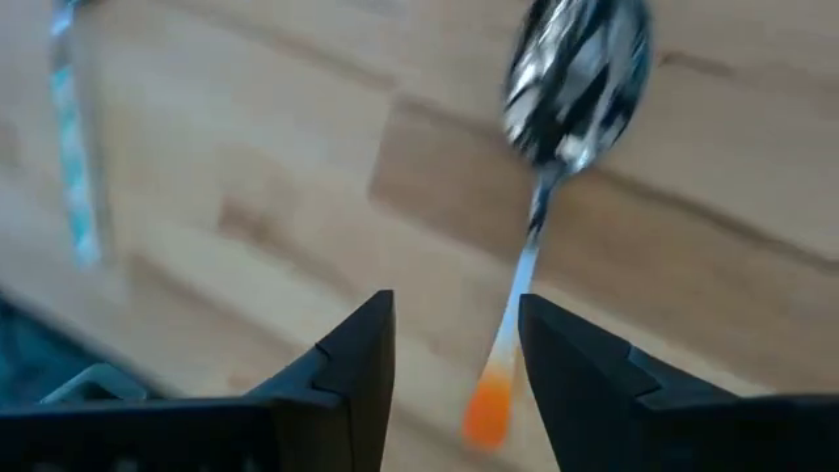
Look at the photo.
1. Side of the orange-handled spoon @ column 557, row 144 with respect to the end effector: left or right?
right
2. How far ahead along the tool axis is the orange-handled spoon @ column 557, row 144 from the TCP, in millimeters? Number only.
23
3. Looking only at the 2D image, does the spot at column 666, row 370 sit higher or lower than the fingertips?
lower
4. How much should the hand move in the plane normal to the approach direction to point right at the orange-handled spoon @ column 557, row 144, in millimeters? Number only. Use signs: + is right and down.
(25, -38)
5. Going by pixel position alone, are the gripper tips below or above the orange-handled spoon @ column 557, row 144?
below
